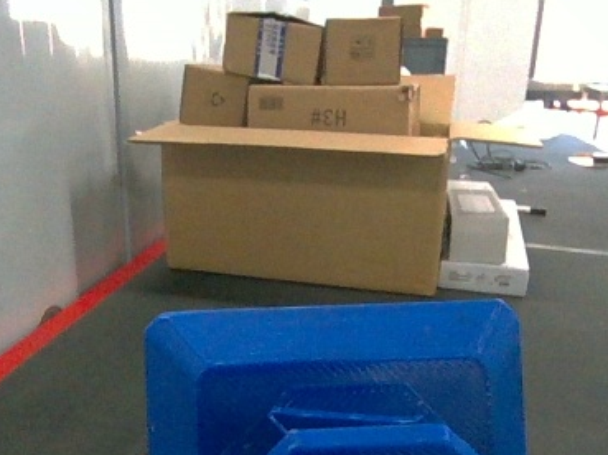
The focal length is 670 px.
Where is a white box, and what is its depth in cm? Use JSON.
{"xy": [478, 220], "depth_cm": 108.1}
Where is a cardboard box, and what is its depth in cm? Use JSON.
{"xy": [364, 111], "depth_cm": 103.2}
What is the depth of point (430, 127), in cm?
121.9
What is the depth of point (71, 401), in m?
0.764
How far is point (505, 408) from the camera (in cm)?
7.7
